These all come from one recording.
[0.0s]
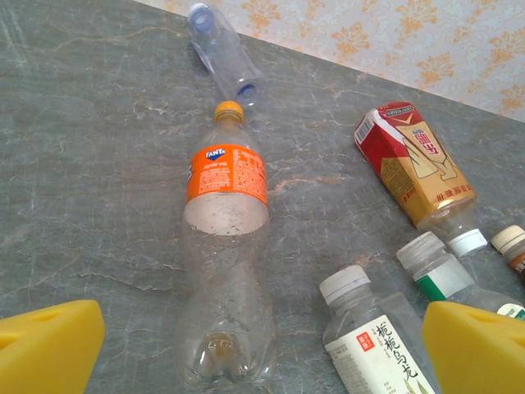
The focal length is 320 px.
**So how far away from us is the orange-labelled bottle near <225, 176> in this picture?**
25.1cm

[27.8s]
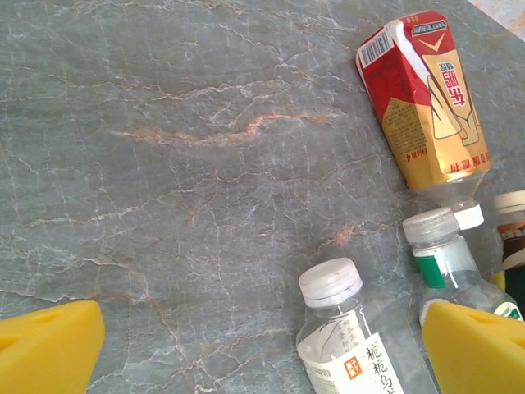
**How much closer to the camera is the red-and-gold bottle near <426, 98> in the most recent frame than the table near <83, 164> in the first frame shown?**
5.9cm

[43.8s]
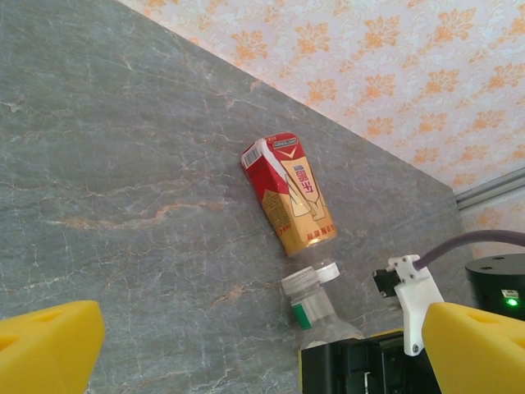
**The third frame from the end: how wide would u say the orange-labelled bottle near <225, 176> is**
6.2cm

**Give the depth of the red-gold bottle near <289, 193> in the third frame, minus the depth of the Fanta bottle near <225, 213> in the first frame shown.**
13.0cm

